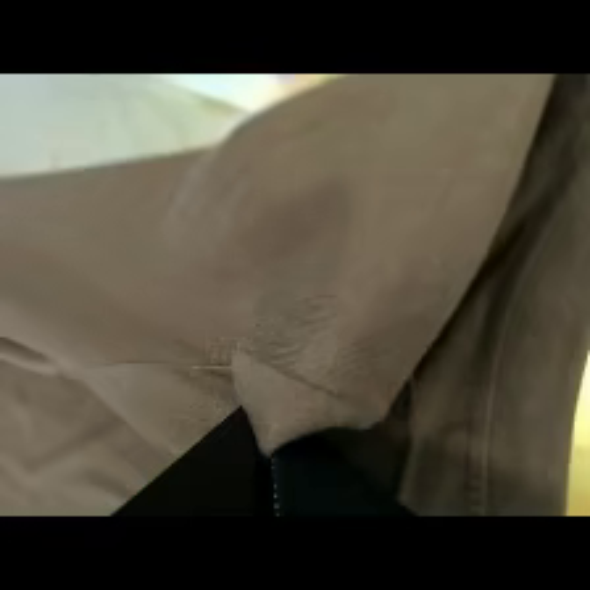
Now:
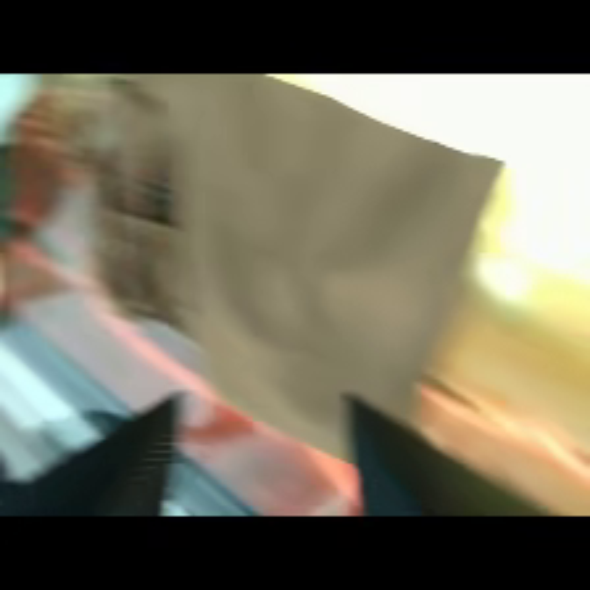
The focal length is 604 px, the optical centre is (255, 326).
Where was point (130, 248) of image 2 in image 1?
out of view
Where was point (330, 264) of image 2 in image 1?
out of view
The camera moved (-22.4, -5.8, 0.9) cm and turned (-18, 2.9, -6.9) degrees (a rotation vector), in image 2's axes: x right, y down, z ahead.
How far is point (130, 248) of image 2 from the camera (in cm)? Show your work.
Match in image 1: out of view, so can't triangulate
Estimated depth ≈ 47.6 cm
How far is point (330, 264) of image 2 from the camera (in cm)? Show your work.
Match in image 1: out of view, so can't triangulate
Estimated depth ≈ 35.0 cm
